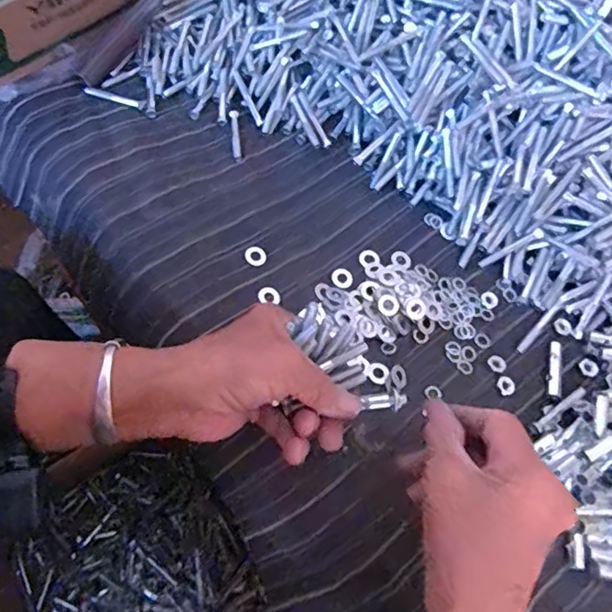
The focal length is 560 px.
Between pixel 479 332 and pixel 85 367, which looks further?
pixel 479 332

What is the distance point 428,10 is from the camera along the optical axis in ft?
1.586

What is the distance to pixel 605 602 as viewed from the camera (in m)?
0.409

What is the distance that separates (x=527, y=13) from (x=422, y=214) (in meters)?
0.186

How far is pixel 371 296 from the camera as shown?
45.2 centimetres

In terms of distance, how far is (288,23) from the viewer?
1.634 ft

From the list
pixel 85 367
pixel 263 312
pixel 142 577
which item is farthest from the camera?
pixel 142 577

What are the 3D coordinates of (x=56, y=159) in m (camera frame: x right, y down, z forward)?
(-0.214, -0.126, 0.449)

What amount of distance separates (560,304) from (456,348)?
0.099m

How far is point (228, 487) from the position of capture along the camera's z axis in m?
0.751

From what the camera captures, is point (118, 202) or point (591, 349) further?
point (591, 349)

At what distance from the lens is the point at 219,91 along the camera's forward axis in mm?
503

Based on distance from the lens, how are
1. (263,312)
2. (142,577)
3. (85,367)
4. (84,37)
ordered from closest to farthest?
(85,367) → (263,312) → (84,37) → (142,577)

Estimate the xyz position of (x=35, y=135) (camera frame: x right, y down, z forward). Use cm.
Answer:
(-23.8, -15.0, 45.7)

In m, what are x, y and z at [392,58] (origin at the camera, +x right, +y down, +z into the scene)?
(0.078, -0.224, 0.491)

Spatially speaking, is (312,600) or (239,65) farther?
(312,600)

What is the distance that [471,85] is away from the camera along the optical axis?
47.0 cm

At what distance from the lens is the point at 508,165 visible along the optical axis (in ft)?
1.573

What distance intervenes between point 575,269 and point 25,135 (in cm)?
48.6

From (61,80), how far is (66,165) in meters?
0.089

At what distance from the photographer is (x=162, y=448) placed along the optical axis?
2.521ft

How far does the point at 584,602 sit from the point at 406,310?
222 mm

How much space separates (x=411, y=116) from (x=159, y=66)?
0.236m
